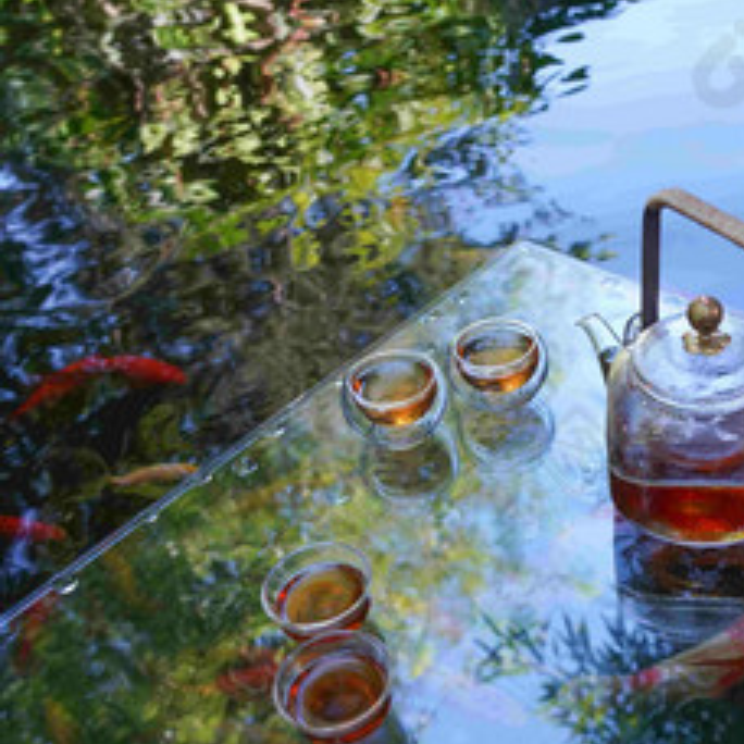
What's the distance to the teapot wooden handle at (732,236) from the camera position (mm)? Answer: Its depth is about 950mm.
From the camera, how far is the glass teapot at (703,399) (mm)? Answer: It's about 1007mm away.
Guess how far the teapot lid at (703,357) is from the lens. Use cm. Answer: Its depth is about 101.4cm.
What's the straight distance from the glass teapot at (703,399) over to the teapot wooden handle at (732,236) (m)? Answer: That's roughly 0.109m.
